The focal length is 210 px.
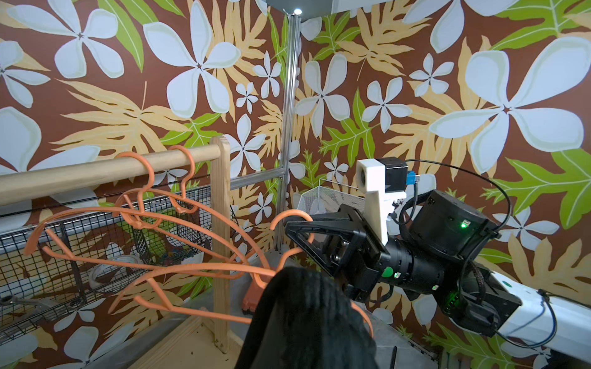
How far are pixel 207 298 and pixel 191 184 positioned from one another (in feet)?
1.37

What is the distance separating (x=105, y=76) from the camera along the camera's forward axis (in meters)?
0.43

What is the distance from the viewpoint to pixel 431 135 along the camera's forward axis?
1.880 feet

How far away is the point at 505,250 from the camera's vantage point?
523 mm

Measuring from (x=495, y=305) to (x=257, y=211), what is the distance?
0.79 m

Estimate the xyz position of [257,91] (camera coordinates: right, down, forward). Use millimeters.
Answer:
(-136, -312, 743)

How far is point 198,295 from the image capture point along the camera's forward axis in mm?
788

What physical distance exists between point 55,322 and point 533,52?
1.19 meters

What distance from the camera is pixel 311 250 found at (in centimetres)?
25.7

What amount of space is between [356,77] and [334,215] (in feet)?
1.84

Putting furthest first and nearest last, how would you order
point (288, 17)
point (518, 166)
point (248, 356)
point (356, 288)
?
point (288, 17), point (518, 166), point (356, 288), point (248, 356)

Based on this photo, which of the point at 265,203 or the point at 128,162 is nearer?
the point at 128,162

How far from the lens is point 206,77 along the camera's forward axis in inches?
23.11

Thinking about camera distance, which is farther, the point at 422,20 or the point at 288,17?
the point at 288,17

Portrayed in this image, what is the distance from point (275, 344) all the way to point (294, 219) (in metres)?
0.19

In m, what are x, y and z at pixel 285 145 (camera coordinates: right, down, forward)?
(-0.043, -0.159, 0.917)

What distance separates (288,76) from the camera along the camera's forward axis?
0.83 meters

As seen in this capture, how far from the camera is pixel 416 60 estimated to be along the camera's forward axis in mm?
561

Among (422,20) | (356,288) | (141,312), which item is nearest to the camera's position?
(356,288)

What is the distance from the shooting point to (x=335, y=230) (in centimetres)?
24.4

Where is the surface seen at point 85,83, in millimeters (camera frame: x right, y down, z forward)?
(-418, -188, 408)

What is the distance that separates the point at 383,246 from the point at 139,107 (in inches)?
22.85

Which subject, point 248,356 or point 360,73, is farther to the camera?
point 360,73
